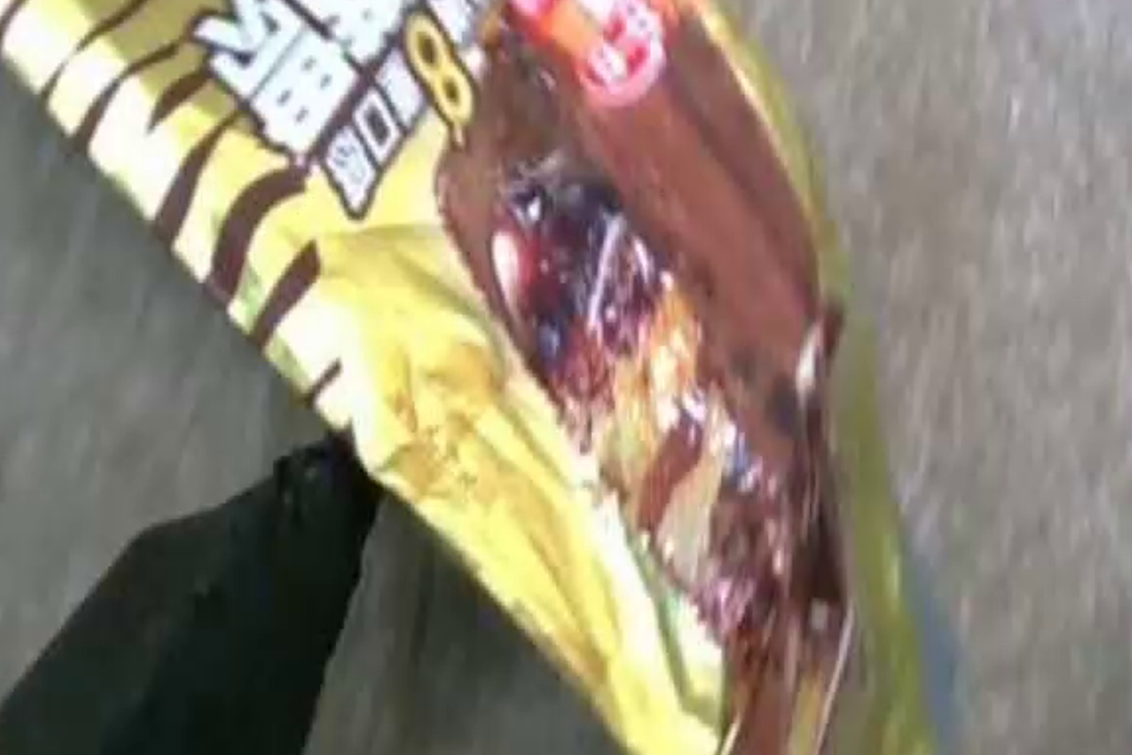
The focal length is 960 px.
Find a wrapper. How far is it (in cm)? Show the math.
Location: (618, 299)
Endpoints: (356, 450), (792, 123)
Apparent size = √((792 − 356)² + (450 − 123)²) = 545 px
True size ≈ 7.1 cm
Depth = focal length × true size / apparent size = 960 × 7.1 / 545 = 12.5 cm
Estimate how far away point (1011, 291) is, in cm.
19.1
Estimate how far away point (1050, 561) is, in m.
0.190
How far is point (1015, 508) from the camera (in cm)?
18.7
